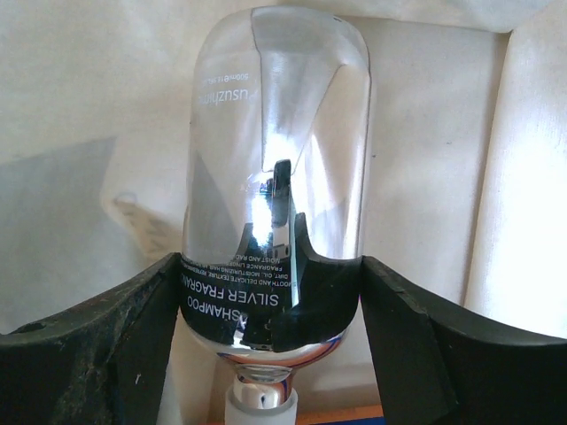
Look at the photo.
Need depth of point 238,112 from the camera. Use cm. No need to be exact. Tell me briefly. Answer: From the viewpoint of this photo, point 238,112 is 11 cm away.
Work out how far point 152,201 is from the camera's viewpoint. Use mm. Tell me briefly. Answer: Seen from the camera, point 152,201 lies at a depth of 191 mm.
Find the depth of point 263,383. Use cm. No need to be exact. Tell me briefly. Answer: Along the camera's viewing axis, point 263,383 is 12 cm out.
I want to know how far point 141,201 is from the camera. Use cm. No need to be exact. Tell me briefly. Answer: The distance from the camera to point 141,201 is 19 cm.
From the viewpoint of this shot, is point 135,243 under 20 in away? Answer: Yes
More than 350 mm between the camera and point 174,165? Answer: No
